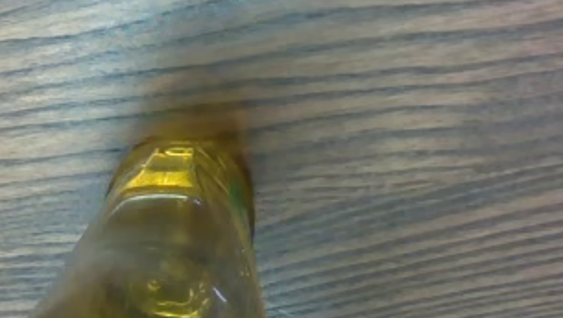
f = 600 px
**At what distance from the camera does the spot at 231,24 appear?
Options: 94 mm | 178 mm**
178 mm

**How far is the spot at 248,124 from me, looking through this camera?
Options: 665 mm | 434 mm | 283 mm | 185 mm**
185 mm

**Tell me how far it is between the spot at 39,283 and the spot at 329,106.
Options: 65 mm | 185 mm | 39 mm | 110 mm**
110 mm

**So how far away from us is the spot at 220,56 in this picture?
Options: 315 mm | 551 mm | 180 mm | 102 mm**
180 mm

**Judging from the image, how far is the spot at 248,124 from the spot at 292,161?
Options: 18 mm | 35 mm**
18 mm

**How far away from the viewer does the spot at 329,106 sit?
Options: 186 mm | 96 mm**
186 mm

